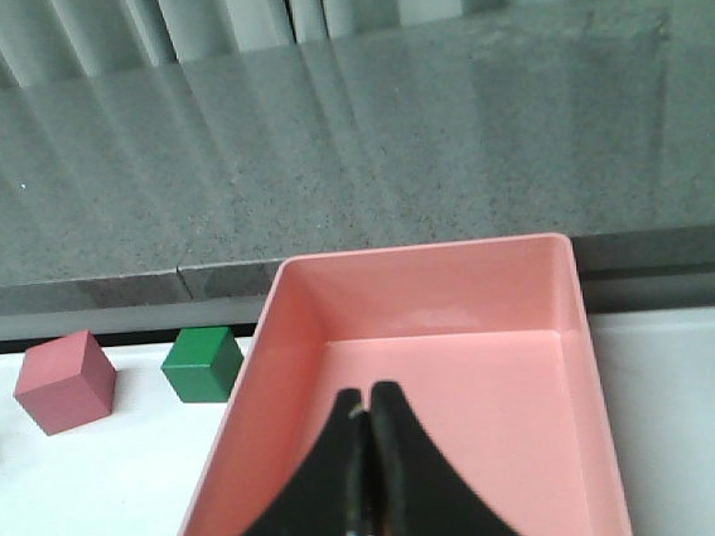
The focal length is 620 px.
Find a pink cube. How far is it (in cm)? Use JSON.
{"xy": [67, 378], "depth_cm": 54.0}
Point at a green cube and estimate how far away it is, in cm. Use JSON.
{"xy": [201, 365], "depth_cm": 53.1}
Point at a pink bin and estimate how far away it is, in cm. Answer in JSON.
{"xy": [476, 324], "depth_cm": 55.0}
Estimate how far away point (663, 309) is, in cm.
54.4
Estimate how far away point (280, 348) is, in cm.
49.5
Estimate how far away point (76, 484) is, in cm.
52.3
